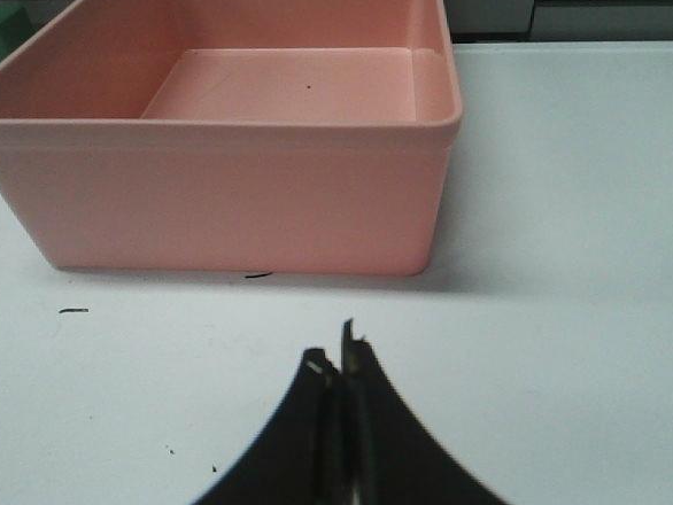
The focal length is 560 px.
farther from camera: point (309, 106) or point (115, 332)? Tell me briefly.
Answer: Out of point (309, 106) and point (115, 332), the one further from the camera is point (309, 106).
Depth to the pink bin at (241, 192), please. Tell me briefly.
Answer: Looking through the camera, the pink bin at (241, 192) is about 27.2 centimetres away.
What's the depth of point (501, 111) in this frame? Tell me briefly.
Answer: Point (501, 111) has a depth from the camera of 44.5 centimetres.
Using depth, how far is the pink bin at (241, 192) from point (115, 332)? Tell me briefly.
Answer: Between the pink bin at (241, 192) and point (115, 332), the distance is 10.0 centimetres.
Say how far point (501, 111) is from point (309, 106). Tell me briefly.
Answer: Between point (501, 111) and point (309, 106), the distance is 15.2 centimetres.
